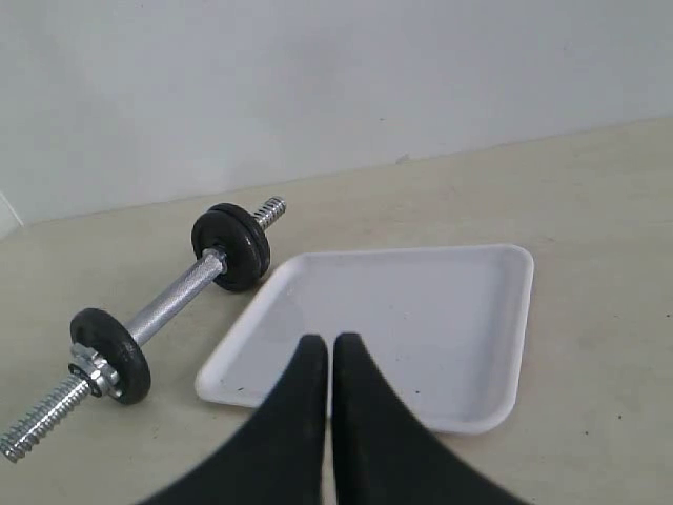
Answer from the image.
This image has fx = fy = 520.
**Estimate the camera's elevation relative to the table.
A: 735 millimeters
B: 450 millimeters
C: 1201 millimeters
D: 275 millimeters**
D

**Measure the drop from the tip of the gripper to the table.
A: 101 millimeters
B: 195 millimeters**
B

